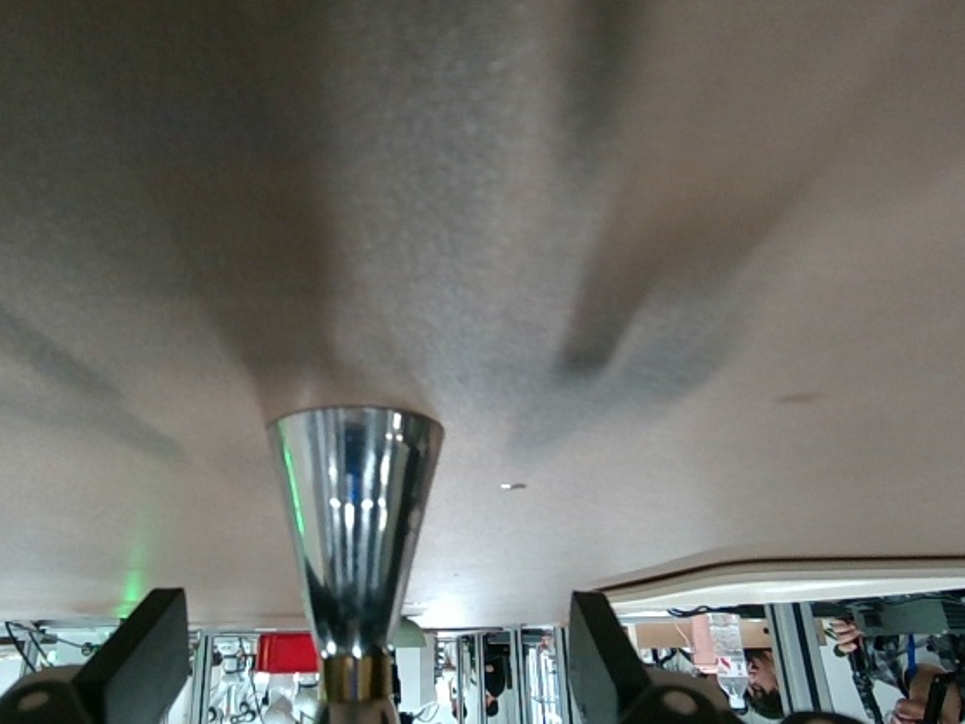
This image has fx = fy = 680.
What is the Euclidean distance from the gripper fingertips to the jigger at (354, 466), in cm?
5.0 cm
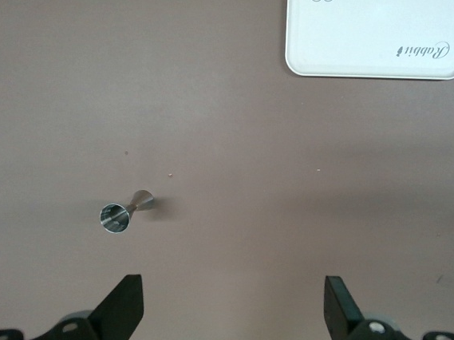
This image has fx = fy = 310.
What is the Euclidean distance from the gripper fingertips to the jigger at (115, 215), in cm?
38.6 cm
